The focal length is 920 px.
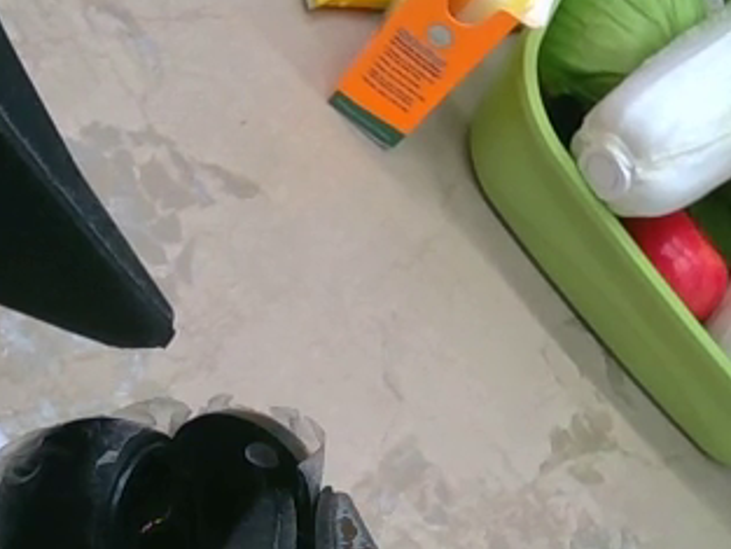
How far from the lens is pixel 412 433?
1.574 feet

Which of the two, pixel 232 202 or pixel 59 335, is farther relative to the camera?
pixel 232 202

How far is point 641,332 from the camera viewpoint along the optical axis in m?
0.548

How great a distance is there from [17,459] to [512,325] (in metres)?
0.440

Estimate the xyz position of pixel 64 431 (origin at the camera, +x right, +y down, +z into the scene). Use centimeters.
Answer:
(-4.5, 2.3, 13.2)

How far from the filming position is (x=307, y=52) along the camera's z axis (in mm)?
527

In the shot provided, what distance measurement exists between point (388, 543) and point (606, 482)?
0.553 feet

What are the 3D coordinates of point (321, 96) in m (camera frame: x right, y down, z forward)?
(-0.025, -0.096, 0.522)

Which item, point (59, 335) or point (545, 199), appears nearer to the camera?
point (59, 335)

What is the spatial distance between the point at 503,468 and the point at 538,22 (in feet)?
0.759

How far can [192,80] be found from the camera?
18.74 inches

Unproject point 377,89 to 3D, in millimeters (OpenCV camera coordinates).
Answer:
(5, -96, 505)

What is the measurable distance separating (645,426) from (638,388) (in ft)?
0.080

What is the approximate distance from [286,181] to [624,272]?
19.2 centimetres

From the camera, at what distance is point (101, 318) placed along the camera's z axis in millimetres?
179

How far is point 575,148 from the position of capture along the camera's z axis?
0.499 m

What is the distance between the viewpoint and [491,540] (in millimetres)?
487

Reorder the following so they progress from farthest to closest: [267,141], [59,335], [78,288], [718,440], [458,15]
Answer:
1. [718,440]
2. [267,141]
3. [458,15]
4. [59,335]
5. [78,288]

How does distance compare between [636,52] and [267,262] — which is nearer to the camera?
[267,262]

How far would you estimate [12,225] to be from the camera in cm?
16.0

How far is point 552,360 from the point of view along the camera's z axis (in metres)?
0.558

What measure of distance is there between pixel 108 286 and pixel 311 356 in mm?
291

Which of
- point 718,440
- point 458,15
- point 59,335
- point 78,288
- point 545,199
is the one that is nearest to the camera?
point 78,288
